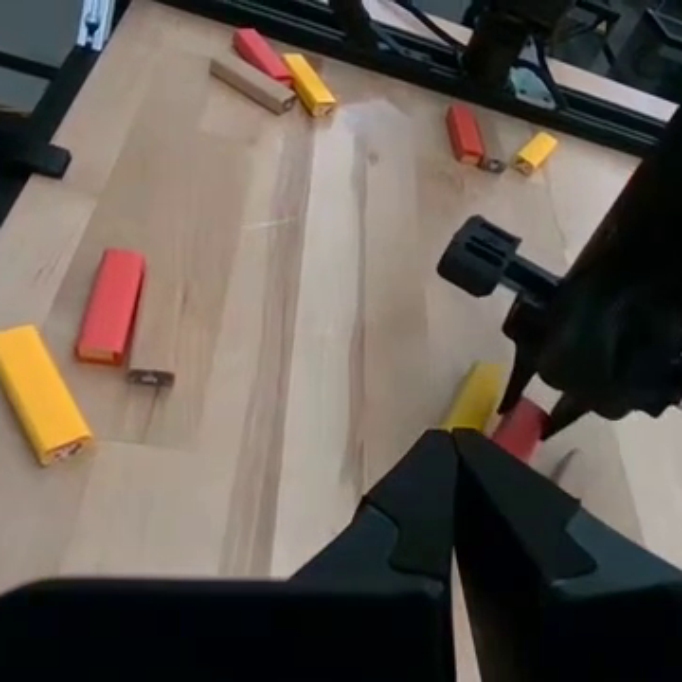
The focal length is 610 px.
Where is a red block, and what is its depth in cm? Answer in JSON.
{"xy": [108, 321], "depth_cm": 33.6}
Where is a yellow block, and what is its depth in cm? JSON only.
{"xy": [48, 415], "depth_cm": 29.3}
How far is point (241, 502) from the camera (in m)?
0.314
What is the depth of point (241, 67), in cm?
53.1
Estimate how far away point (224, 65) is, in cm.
52.7
